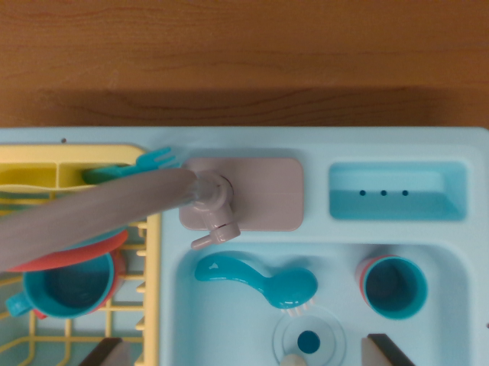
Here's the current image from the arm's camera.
**Question:** How broad is the round drain @ x=308, y=341 (inches)? Use a full sentence.
**Answer:** The real-world width of the round drain @ x=308, y=341 is close to 0.7 inches.

**Question:** Does the round drain @ x=308, y=341 or the light blue plastic toy sink @ x=251, y=152 sit farther from the camera? Use a full sentence.
**Answer:** Of the round drain @ x=308, y=341 and the light blue plastic toy sink @ x=251, y=152, the one with the larger depth is the round drain.

**Question:** Give the depth of the brown wooden counter @ x=244, y=53 relative to the camera. I need it in inches. Use a full sentence.
**Answer:** The brown wooden counter @ x=244, y=53 lies at roughly 17.2 inches from the camera.

**Question:** Tell me the distance between the camera and the teal dish brush @ x=257, y=278. I need it in inches. Use a full sentence.
**Answer:** The teal dish brush @ x=257, y=278 is at a depth of 14.5 inches.

